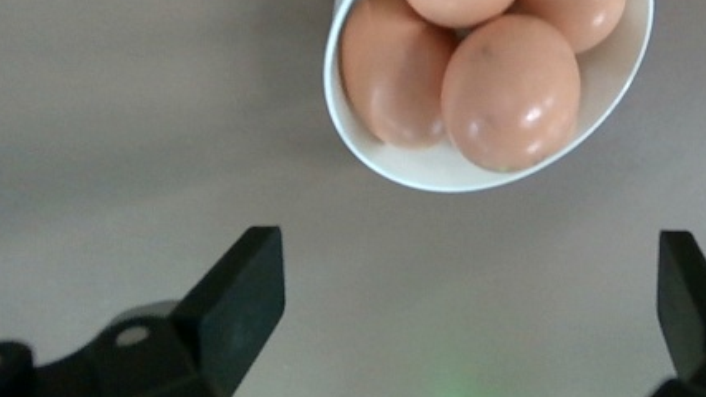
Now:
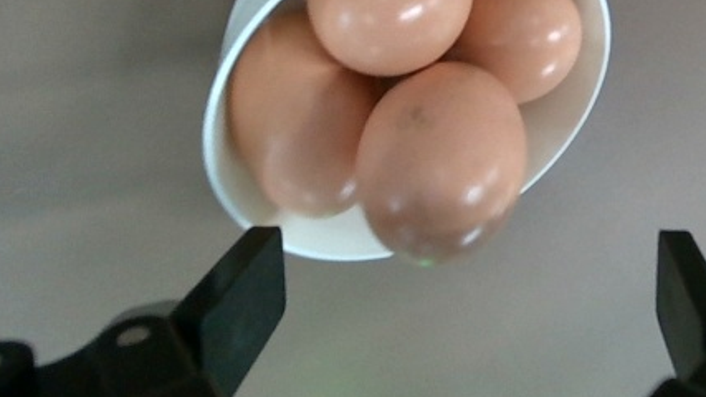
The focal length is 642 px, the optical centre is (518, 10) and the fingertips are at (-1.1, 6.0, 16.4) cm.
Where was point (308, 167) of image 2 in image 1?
[405, 107]
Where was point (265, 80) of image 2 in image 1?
[367, 37]
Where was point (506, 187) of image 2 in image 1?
[562, 110]
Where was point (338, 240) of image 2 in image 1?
[434, 171]
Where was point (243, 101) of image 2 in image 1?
[351, 55]
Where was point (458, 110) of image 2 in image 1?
[519, 46]
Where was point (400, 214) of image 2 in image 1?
[477, 131]
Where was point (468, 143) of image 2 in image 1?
[527, 70]
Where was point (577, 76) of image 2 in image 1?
[627, 29]
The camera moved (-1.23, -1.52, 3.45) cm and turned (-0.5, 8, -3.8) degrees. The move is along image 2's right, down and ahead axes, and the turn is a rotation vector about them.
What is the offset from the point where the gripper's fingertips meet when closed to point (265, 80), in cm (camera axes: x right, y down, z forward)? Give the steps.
In image 1: (367, 37)
Lens distortion: small
With the camera's turn undone = (367, 37) rotated by (0.5, -8, 3.8) degrees = (267, 19)
Shift in y = 19 - 80 = -61 px
Pixels from centre = 19 - 10 = 9 px
Depth = (focal length · move down - pixels from centre · move ahead) / shift = (642 · (-1.52) - 9 · 3.45) / (-61) = (-975.84 - 31.05) / (-61) = -1006.89 / (-61) = 16.5 cm
Right of the camera = (x - centre x) · depth / focal length = (265 - 518) · 16.5 / 642 = -6.5 cm
Down from the camera = (y - centre y) · depth / focal length = (80 - 10) · 16.5 / 642 = 1.8 cm
Offset = (right, down, depth) - fingertips = (-6.5, 1.8, 16.5) - (-1.1, 6.0, 16.4) = (-5.4, -4.2, 0.1) cm
Between the fingers? no
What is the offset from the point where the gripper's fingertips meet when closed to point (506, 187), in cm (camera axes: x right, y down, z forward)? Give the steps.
In image 1: (562, 110)
Lens distortion: small
With the camera's turn undone = (562, 110) rotated by (0.5, -8, 3.8) degrees = (466, 104)
Shift in y = 104 - 187 = -83 px
Pixels from centre = 104 - 10 = 94 px
Depth = (focal length · move down - pixels from centre · move ahead) / shift = (642 · (-1.52) - 94 · 3.45) / (-83) = (-975.84 - 324.3) / (-83) = -1300.14 / (-83) = 15.7 cm
Right of the camera = (x - centre x) · depth / focal length = (506 - 518) · 15.7 / 642 = -0.3 cm
Down from the camera = (y - centre y) · depth / focal length = (187 - 10) · 15.7 / 642 = 4.3 cm
Offset = (right, down, depth) - fingertips = (-0.3, 4.3, 15.7) - (-1.1, 6.0, 16.4) = (0.8, -1.7, -0.7) cm
Between the fingers? maybe
